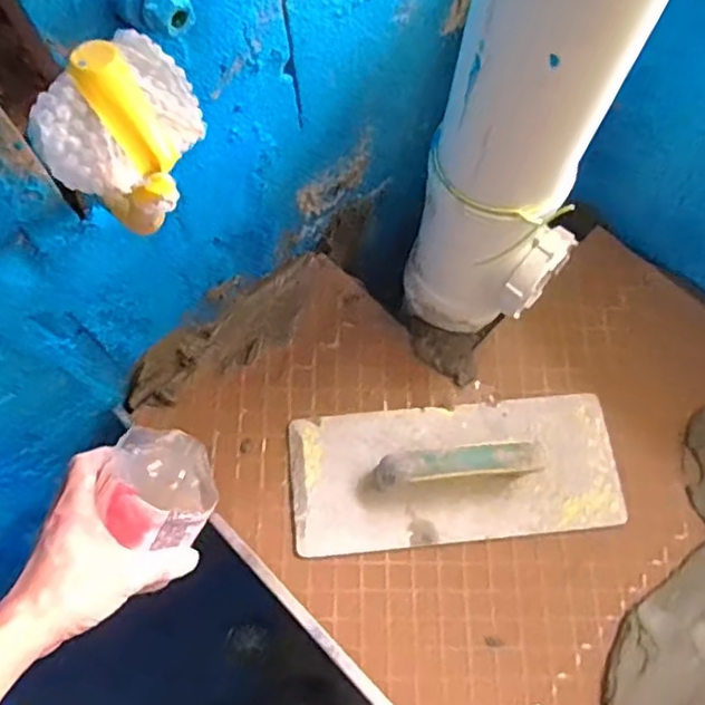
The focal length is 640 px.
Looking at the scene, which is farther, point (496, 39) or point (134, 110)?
point (496, 39)

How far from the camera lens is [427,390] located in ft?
2.293

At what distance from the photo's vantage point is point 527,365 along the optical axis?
0.714 meters

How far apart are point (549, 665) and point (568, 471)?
0.613 ft

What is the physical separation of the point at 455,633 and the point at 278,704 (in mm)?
747

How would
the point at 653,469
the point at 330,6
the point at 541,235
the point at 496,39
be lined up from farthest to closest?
1. the point at 653,469
2. the point at 541,235
3. the point at 330,6
4. the point at 496,39

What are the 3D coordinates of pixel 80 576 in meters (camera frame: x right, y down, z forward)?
(-0.191, 0.158, 0.452)

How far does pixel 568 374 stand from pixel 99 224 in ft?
1.652

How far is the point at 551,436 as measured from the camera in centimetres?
67.9

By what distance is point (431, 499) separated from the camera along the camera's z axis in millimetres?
654

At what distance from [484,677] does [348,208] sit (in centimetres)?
51.5

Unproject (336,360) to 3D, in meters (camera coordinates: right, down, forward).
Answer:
(-0.018, 0.009, 0.711)

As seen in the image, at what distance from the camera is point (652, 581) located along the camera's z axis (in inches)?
25.01

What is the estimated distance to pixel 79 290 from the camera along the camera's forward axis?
0.500 m

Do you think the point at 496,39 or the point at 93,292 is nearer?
the point at 496,39

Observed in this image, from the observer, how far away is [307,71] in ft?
1.693

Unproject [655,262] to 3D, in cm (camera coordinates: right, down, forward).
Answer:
(36.3, -10.8, 76.8)

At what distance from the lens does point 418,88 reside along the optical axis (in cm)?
66.5

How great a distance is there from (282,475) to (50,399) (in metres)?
0.233

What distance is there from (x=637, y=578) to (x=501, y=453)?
0.191m

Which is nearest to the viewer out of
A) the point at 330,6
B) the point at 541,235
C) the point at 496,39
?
the point at 496,39

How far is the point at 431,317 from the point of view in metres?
0.702
